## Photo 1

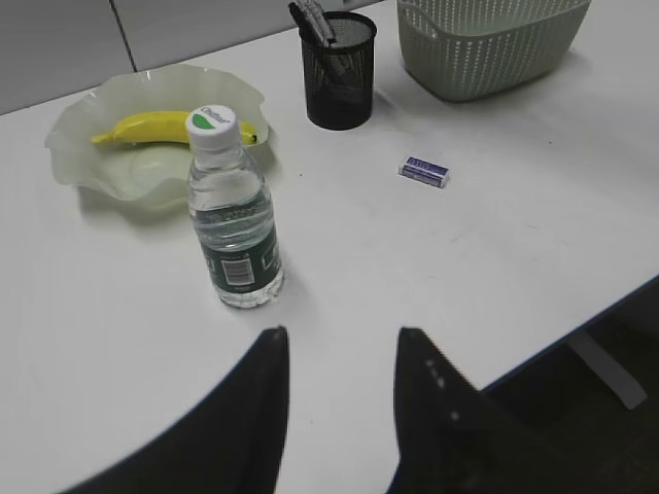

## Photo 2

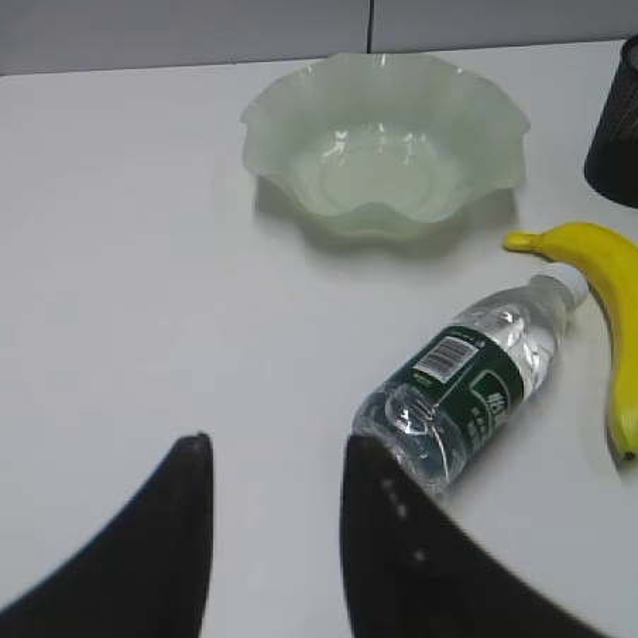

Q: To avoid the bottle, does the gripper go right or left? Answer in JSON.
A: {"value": "left"}
